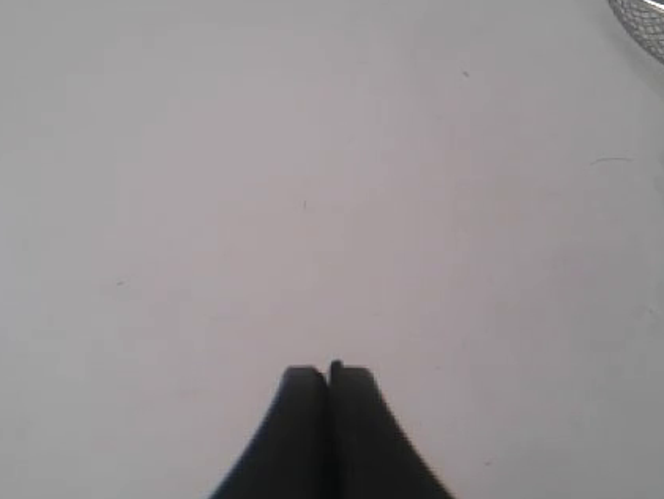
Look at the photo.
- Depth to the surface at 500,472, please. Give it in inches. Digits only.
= 9.8
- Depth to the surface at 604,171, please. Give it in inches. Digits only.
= 13.3
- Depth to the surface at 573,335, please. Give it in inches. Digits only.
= 11.1
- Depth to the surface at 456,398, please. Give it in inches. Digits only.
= 10.6
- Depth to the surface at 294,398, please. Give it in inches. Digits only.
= 4.1
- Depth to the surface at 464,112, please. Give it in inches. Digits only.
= 14.9
